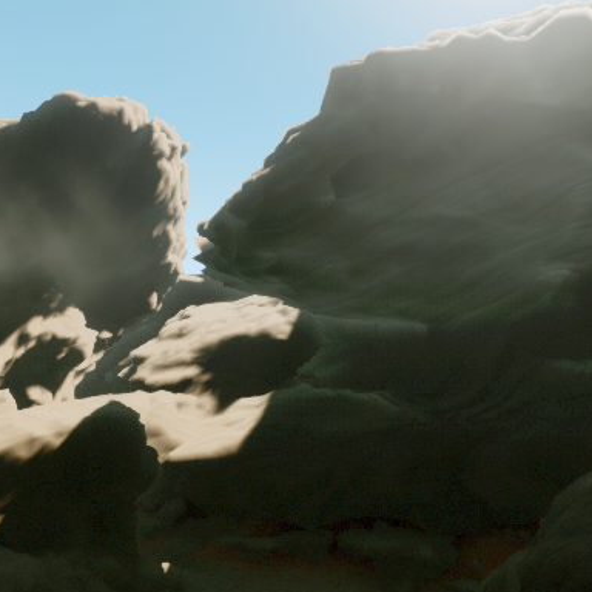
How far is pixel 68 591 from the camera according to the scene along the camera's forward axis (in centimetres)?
1100

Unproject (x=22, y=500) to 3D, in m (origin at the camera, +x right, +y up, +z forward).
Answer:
(-6.96, -5.07, 13.19)

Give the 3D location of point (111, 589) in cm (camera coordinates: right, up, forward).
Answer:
(-410, -639, 1182)

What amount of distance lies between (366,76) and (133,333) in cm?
5938

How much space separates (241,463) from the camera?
2734 centimetres

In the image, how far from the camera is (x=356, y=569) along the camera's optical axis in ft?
74.7

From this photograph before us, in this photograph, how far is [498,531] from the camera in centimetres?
2303

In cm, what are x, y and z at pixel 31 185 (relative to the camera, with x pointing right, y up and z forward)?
(-2040, 862, 3689)

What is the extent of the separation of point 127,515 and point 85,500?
1.23 metres

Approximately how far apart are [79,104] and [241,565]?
36281 mm

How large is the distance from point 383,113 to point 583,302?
14529mm

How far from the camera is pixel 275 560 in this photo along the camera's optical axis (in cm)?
2402

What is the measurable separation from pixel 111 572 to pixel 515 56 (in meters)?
16.3

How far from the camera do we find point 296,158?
1291 centimetres

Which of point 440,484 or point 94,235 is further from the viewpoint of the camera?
point 94,235

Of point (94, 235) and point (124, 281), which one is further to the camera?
point (124, 281)

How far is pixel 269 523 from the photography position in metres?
26.2

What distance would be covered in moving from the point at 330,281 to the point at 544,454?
1256cm

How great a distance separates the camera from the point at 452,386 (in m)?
23.2

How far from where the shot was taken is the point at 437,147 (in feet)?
44.1

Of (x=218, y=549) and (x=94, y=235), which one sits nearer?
(x=218, y=549)

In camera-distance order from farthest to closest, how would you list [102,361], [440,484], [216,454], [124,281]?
1. [102,361]
2. [124,281]
3. [216,454]
4. [440,484]

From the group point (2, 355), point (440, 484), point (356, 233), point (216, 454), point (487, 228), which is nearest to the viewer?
point (356, 233)
